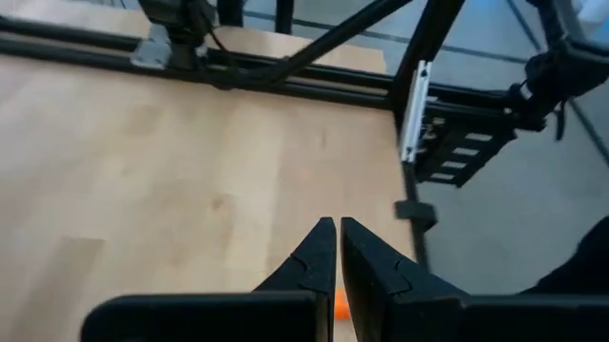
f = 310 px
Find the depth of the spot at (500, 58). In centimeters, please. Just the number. 233.7
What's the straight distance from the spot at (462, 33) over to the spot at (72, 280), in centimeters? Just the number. 291.1
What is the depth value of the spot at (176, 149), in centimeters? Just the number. 43.4
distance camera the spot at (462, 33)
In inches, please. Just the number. 97.3
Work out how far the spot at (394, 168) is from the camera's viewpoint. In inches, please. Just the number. 18.5
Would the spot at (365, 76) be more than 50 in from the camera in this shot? nope
